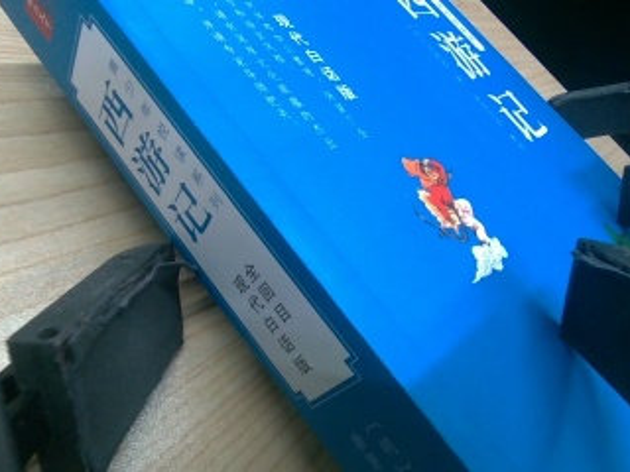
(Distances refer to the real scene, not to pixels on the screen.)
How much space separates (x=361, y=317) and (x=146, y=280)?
0.122 ft

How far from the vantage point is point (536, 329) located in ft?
0.281

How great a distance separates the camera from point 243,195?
2.95 inches

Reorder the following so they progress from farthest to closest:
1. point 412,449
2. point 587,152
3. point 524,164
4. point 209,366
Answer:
1. point 587,152
2. point 524,164
3. point 209,366
4. point 412,449

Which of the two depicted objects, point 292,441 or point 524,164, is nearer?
point 292,441

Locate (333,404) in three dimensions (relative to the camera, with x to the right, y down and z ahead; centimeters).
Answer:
(0.3, 2.8, 7.1)

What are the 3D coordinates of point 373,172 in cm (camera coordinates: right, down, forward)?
(1.2, -1.3, 8.7)

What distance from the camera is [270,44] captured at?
0.093 m

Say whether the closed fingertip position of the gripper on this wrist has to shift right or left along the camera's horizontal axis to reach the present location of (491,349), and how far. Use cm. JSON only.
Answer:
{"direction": "right", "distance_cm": 2.0}

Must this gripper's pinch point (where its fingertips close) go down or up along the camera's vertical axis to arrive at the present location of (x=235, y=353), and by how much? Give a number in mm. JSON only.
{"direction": "down", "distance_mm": 21}

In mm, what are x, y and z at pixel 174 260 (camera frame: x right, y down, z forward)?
(-28, 5, 86)

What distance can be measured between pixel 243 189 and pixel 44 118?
76 millimetres

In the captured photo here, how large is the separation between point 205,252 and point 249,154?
20mm

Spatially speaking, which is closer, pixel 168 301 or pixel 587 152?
pixel 168 301

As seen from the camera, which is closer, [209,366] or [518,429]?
[518,429]

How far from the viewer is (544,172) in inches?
5.41

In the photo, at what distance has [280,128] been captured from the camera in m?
0.080

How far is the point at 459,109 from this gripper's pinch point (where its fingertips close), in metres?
0.059

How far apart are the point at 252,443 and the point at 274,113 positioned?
72 millimetres

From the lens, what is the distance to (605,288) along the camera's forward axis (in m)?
0.076

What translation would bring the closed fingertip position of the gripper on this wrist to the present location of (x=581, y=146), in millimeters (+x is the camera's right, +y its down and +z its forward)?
(100, -45, 63)

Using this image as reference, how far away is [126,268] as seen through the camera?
7.5 cm

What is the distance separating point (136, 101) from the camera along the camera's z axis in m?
0.084

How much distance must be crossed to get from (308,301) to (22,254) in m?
0.067

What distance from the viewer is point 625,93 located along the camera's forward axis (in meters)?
0.201

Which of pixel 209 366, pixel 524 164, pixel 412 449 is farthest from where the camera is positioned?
pixel 524 164

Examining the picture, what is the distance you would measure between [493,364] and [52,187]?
107mm
